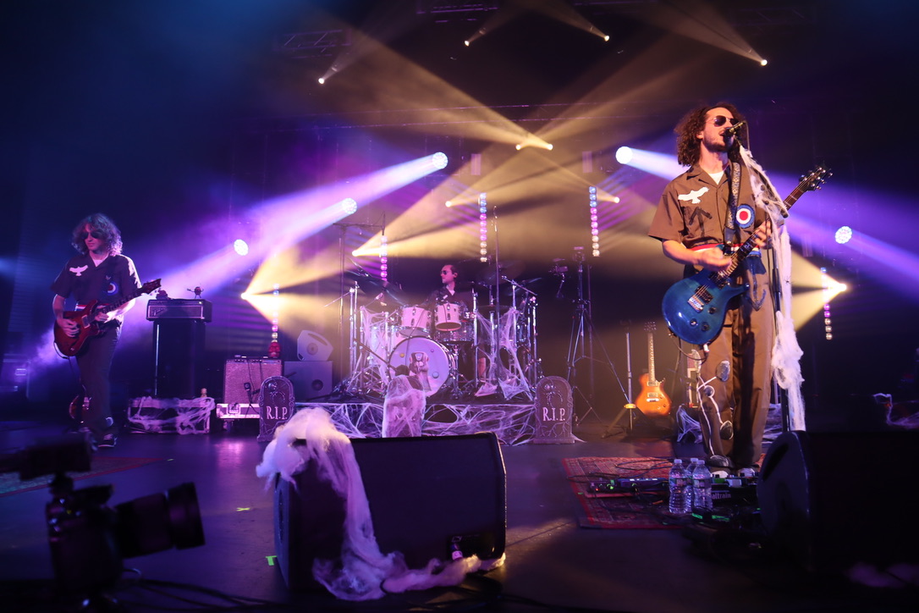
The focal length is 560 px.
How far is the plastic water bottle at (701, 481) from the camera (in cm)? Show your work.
Edges: (701, 458), (703, 511)
Real size ≈ 27.0 cm
Apparent size = √((703 - 701)² + (511 - 458)²) = 53 px
Depth = focal length × real size / apparent size = 560 × 27.0 / 53 = 285.3 cm
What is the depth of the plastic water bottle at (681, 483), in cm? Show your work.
Edges: (679, 458), (680, 515)
Real size ≈ 29.6 cm
Apparent size = √((680 - 679)² + (515 - 458)²) = 57 px
Depth = focal length × real size / apparent size = 560 × 29.6 / 57 = 290.8 cm
